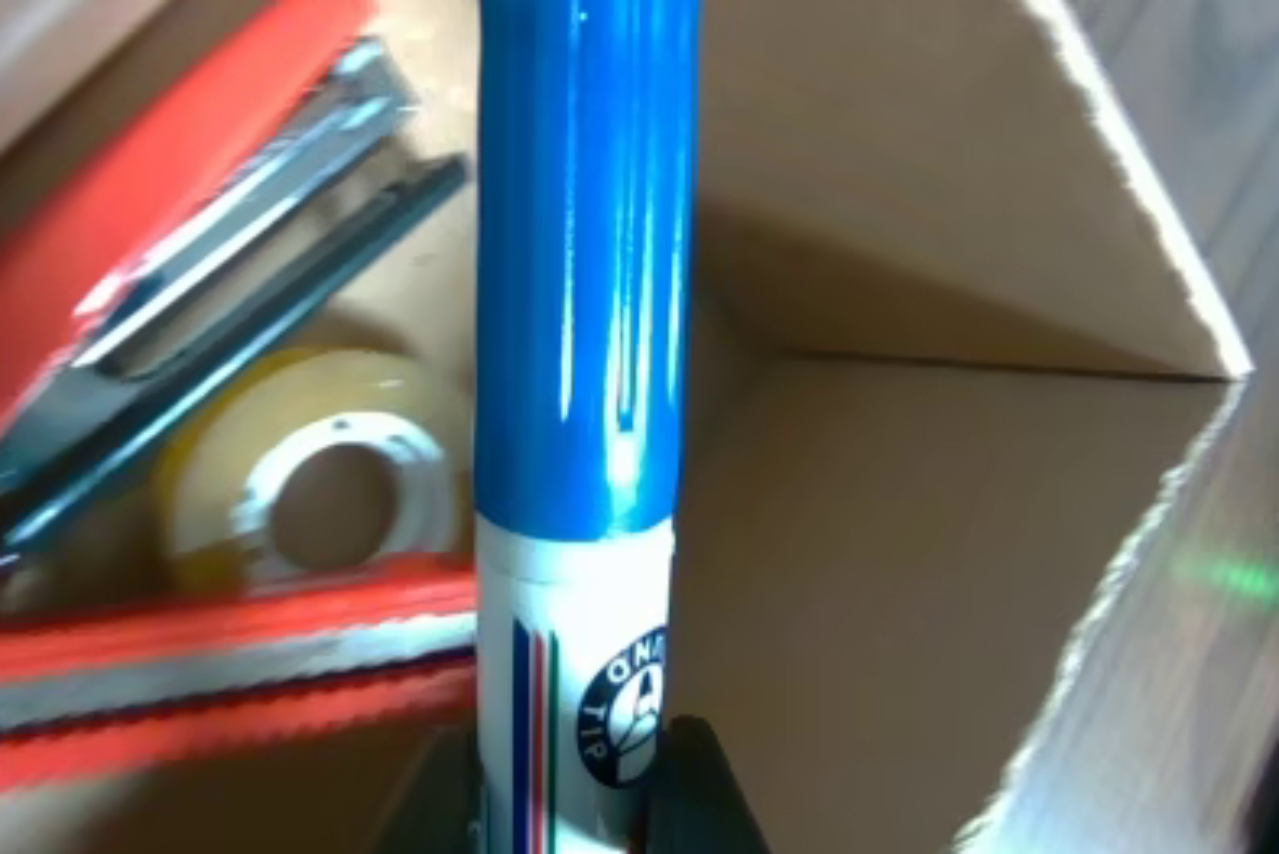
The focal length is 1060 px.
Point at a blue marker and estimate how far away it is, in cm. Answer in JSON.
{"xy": [589, 8], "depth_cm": 6.6}
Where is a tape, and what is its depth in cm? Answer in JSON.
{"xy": [316, 469], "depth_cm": 17.2}
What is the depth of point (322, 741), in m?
0.187
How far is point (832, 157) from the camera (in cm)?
16.2
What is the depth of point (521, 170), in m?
0.069
